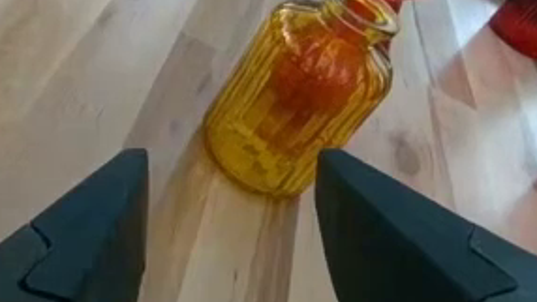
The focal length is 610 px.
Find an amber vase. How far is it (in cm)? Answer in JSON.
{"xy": [308, 83], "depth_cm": 24.9}
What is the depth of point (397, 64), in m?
0.446
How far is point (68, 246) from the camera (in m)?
0.069
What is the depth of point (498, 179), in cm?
38.4
